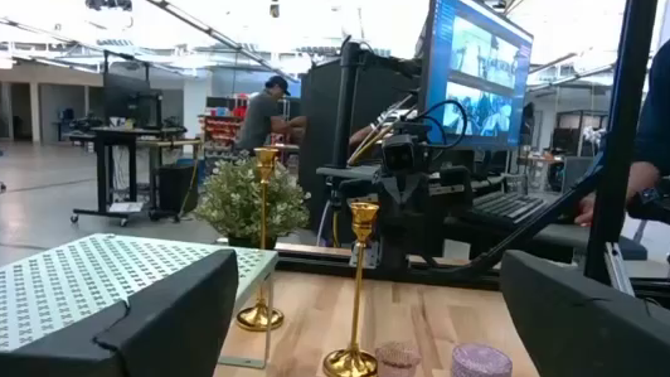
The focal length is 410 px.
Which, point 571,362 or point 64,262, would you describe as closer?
point 571,362

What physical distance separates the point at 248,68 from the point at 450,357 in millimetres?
4730

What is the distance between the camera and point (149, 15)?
457.0 cm

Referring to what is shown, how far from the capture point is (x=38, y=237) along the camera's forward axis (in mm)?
2854

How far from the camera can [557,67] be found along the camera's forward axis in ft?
14.135

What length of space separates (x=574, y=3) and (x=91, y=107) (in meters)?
5.531

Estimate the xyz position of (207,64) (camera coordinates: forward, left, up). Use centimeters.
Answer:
(472.3, 147.6, 142.4)

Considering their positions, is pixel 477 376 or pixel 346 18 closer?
pixel 477 376

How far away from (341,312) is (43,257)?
0.316 meters

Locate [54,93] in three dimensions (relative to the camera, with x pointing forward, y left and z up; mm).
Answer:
(4900, 3386, 1141)

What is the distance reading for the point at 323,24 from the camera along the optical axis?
458.6 centimetres

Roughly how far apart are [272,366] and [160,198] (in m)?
3.585

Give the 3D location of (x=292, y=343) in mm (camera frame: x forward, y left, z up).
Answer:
(427, 44, -163)

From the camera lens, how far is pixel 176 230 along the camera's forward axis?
10.181ft

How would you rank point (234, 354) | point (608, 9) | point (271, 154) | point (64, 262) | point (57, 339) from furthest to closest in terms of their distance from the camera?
1. point (608, 9)
2. point (271, 154)
3. point (234, 354)
4. point (64, 262)
5. point (57, 339)

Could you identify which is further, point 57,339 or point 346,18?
point 346,18

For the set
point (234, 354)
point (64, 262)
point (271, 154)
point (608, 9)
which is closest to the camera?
point (64, 262)

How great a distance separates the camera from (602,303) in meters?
0.074

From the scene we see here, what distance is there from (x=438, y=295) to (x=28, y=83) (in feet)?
19.366

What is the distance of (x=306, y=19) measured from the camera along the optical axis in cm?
457.0

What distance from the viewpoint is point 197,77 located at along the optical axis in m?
4.778

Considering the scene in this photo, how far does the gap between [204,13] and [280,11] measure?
0.849 meters

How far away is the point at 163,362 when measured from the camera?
0.070 meters
